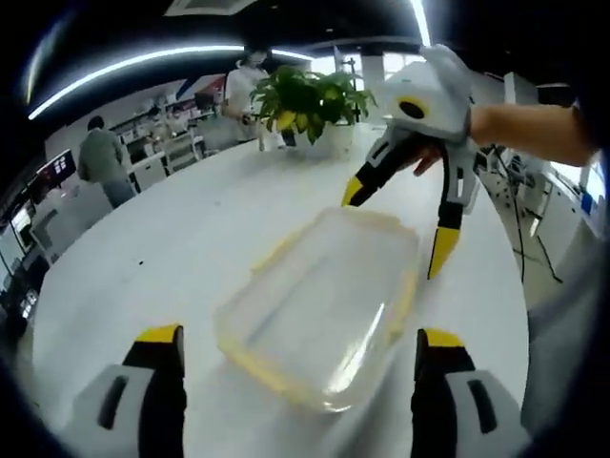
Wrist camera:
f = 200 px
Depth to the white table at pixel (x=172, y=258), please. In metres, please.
Roughly 0.284 meters.
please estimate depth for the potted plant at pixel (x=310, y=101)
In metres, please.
Roughly 0.455 meters.
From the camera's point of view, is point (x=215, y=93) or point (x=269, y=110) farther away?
Point (x=215, y=93).
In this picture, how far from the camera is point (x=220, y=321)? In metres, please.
Roughly 0.189 meters.
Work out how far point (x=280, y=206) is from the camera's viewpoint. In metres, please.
Roughly 0.376 meters.
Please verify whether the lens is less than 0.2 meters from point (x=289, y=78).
No.
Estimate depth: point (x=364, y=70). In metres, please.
Roughly 3.765 meters.
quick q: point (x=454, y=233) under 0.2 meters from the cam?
Yes.
